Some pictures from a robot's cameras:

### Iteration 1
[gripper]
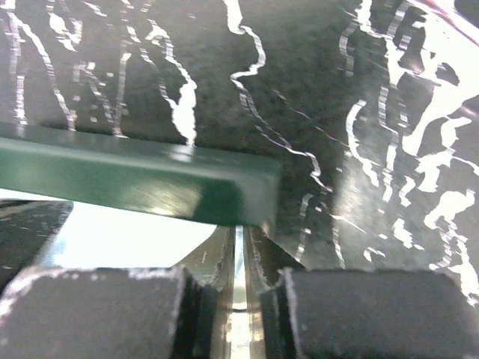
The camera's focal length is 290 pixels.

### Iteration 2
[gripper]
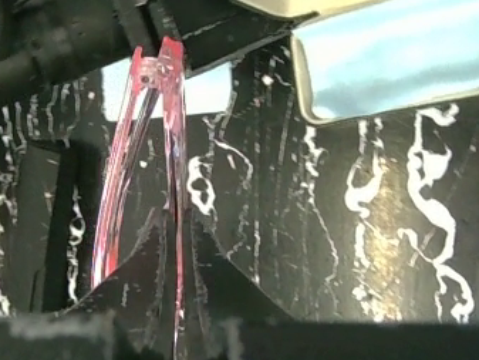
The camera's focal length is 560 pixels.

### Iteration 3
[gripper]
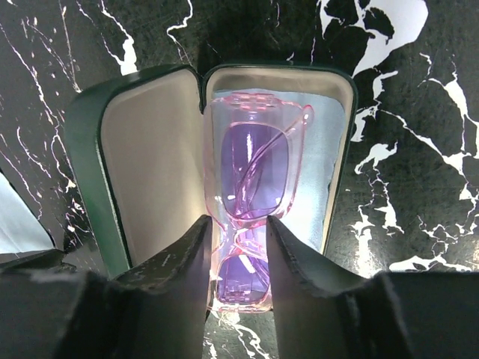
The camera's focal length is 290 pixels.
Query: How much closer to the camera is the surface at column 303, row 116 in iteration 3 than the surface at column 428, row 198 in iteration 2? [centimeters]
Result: 19 cm
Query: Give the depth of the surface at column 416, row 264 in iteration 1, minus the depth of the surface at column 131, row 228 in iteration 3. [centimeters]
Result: 4 cm
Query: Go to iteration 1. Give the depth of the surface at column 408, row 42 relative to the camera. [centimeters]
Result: 13 cm
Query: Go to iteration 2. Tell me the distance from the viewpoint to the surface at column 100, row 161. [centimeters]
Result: 49 cm
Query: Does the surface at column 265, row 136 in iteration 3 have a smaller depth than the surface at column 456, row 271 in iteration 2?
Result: Yes
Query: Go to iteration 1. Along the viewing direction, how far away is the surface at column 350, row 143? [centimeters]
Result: 14 cm
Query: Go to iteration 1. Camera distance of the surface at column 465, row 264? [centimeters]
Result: 14 cm
